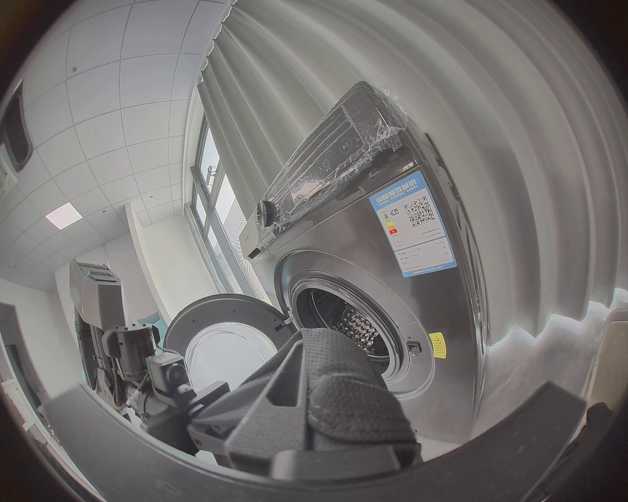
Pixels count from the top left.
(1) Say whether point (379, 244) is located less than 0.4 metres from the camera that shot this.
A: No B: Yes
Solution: B: Yes
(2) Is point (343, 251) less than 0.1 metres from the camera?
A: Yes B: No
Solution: B: No
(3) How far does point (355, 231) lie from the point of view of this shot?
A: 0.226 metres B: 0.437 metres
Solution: A: 0.226 metres
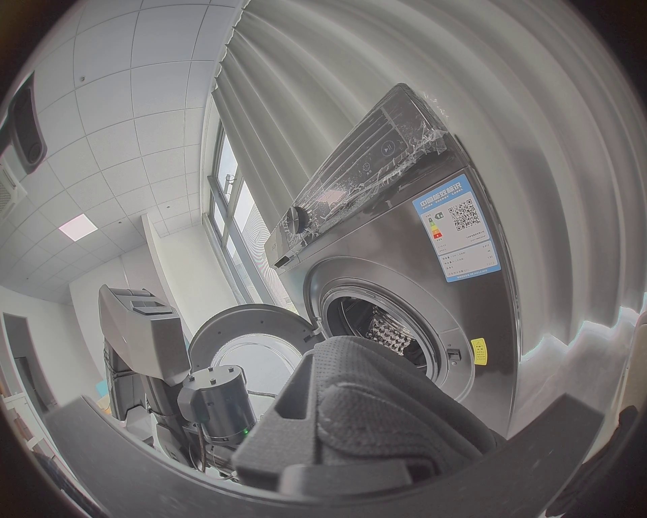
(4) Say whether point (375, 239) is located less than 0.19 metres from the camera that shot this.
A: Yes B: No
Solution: B: No
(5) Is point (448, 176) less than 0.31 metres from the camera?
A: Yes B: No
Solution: A: Yes
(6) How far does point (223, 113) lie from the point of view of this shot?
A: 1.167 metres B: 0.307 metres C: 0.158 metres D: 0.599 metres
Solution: A: 1.167 metres
